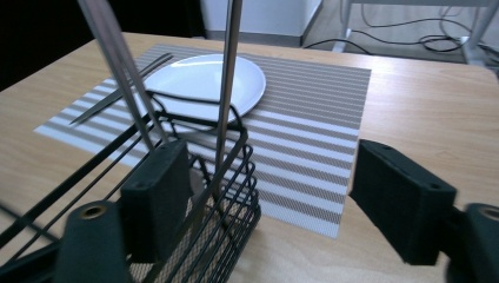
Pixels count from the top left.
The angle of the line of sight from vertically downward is 45°.
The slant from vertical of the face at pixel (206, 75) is 86°.
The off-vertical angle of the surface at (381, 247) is 90°.
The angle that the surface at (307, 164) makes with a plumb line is 90°.
